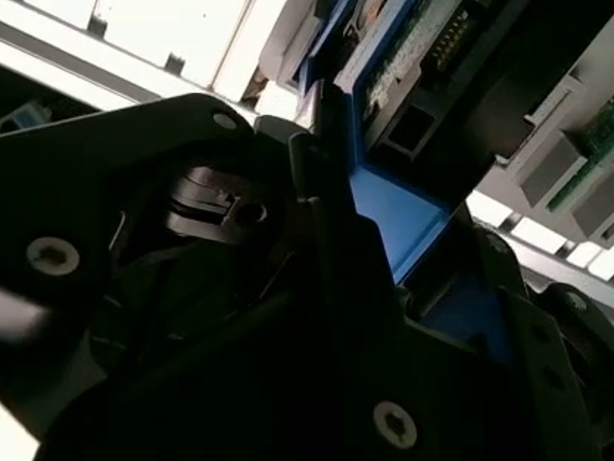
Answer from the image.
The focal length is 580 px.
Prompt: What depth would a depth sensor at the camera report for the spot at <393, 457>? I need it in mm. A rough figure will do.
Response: 64

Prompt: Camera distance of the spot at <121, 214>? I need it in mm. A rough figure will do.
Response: 92

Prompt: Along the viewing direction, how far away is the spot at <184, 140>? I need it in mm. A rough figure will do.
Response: 100

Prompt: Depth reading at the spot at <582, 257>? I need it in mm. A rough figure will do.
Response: 334

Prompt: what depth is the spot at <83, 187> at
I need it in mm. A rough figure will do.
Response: 81

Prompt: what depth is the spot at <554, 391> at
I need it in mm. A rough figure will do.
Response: 85

